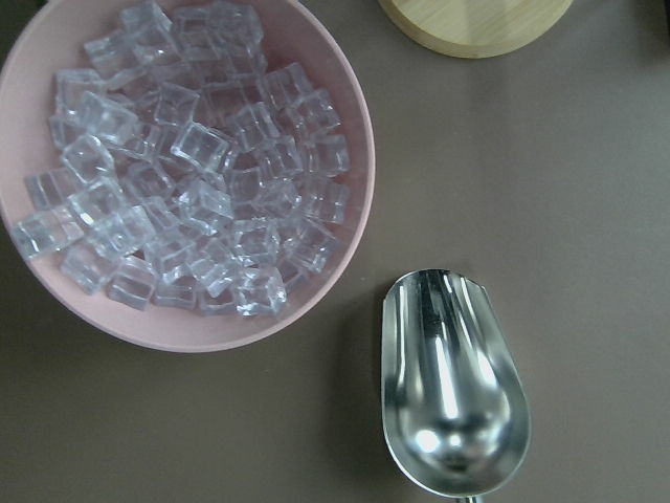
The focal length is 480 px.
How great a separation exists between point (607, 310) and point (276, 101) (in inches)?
11.22

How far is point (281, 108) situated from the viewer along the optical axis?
1.062 feet

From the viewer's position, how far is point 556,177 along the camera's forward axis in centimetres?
35.0

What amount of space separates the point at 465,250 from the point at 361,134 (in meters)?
0.122

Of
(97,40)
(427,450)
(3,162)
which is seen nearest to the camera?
(3,162)

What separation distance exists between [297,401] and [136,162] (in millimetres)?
208

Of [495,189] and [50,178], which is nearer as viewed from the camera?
[50,178]

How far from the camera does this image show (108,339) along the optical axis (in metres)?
0.365

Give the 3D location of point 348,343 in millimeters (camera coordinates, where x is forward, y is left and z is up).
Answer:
(363, -9, -70)

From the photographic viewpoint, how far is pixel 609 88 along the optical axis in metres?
0.342

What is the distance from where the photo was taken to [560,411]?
371 mm

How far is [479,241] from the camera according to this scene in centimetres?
35.5

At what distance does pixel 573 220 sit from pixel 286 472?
28.8cm

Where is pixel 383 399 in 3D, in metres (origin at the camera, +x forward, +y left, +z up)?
(0.331, -0.032, -0.102)

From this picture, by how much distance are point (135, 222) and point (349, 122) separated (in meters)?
0.152

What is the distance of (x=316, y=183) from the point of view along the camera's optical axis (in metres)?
0.325

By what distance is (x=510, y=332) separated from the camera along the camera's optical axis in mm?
363

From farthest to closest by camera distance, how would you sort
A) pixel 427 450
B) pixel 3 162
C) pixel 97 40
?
pixel 427 450 → pixel 97 40 → pixel 3 162

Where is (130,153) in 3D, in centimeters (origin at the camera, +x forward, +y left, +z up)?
(31.3, 13.3, 6.2)

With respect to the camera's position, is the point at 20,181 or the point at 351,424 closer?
the point at 20,181

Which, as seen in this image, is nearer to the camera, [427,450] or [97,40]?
[97,40]

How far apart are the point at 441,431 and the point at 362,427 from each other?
63mm

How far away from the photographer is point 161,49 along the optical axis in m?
0.303
